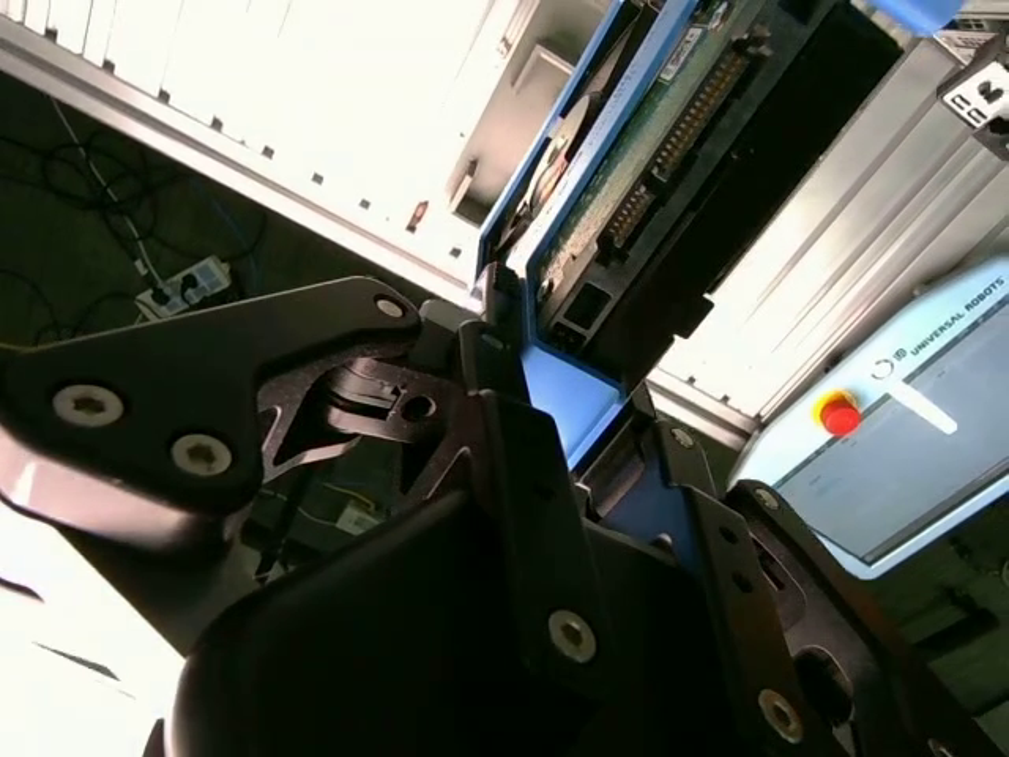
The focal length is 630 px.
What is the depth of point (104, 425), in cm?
6.6
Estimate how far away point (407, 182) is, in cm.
47.9
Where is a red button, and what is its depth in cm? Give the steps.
Pixel: (839, 417)
Edges: (827, 430), (854, 403)
Size in the image = √((854 - 827)² + (430 - 403)²) = 38 px
Real size ≈ 3.0 cm
Depth = focal length × real size / size in the image = 630 × 3.0 / 38 = 49.7 cm
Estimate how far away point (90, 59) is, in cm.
43.5
